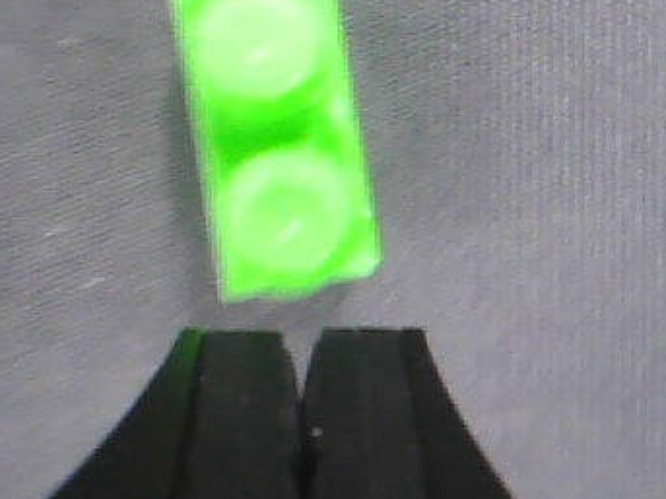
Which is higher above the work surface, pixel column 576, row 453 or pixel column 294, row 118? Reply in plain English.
Pixel column 294, row 118 is higher.

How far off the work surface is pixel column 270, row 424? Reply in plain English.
It's 138 mm up.

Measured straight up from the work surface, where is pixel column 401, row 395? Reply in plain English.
It's 135 mm up.

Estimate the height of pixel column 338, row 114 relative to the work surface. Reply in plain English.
It's 39 mm up.

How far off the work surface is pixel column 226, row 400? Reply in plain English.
Its height is 134 mm.

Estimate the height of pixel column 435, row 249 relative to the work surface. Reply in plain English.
Its height is 0 mm.

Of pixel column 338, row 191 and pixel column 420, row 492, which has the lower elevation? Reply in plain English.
It's pixel column 338, row 191.

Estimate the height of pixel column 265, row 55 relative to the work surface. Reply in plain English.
Its height is 48 mm.

